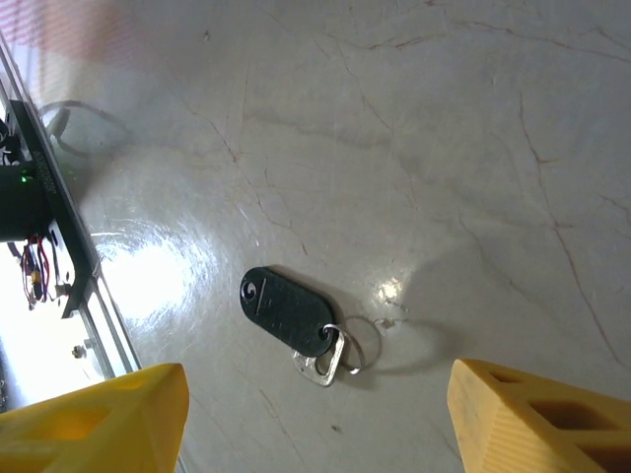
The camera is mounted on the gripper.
<question>How far does the TCP still need to travel forward to reach the level of the keys at 288,311?</question>
<answer>45 mm</answer>
<question>The keys at 288,311 sideways from the fingers: how far?</question>
<answer>Left by 10 mm</answer>
